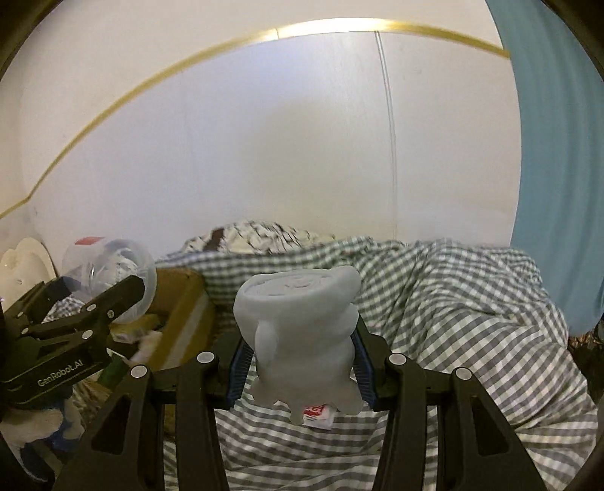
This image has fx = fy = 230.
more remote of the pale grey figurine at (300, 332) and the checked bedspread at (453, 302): The checked bedspread.
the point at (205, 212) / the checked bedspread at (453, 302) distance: 0.487 m.
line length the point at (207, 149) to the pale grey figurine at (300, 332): 0.446 m.
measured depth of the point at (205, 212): 0.476 m.
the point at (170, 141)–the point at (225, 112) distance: 0.144 m.
